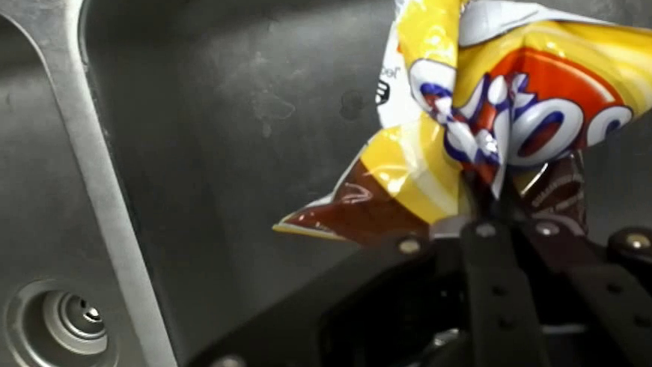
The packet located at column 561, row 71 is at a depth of 5.5 in.
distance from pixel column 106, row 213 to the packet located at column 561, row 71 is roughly 11.7 in
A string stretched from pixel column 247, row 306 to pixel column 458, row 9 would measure 15.4 in.
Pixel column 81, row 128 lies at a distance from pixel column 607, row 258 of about 12.3 in.
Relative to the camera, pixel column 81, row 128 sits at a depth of 13.6 in.
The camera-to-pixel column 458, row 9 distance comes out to 5.8 in.
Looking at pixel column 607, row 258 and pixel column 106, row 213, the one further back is pixel column 106, row 213.
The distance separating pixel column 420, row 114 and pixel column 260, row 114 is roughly 11.8 in.
